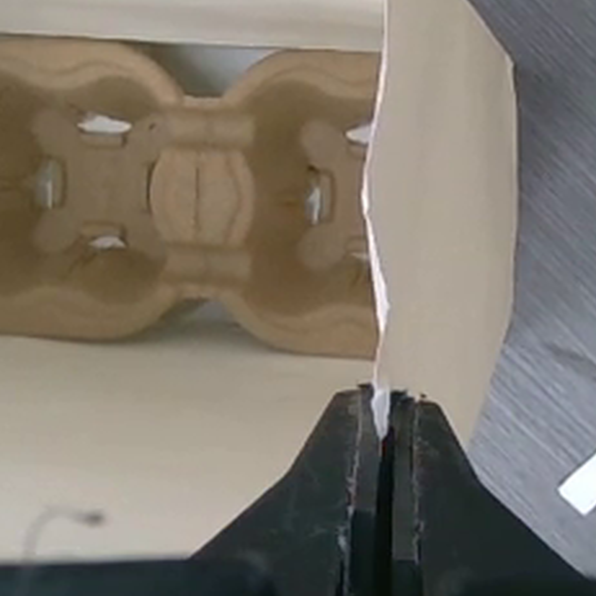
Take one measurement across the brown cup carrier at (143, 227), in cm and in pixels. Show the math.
True size ~ 9.7 cm
Edge pixels: (139, 331), (152, 60)
Apparent size = sqrt((152 - 139)**2 + (331 - 60)**2) = 271 px
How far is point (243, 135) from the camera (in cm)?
35.3
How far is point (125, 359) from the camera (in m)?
0.36
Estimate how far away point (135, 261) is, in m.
0.40
